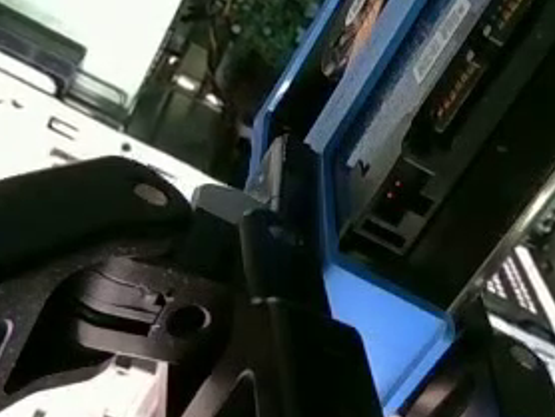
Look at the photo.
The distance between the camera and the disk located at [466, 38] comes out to one hundred twenty-eight millimetres.
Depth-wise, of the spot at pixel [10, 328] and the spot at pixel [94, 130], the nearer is the spot at pixel [10, 328].
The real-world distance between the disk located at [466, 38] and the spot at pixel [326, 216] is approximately thirty-nine millimetres.
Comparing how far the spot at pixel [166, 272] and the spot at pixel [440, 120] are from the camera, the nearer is the spot at pixel [166, 272].
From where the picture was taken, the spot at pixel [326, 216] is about one hundred forty-three millimetres away.
